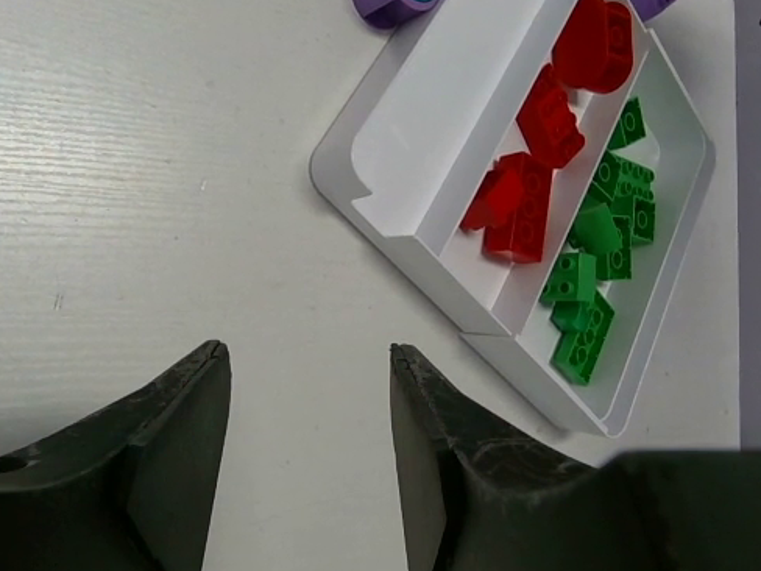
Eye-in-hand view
what is distance of the white tray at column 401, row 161 to the camera
Answer in mm.
Approx. 353 mm.
How far to go forward till I'm level with the red lego at column 548, row 122? Answer in mm.
Approx. 257 mm.
I need to line up with the white tray. How far sideways? Answer in mm.
Right: 45 mm.
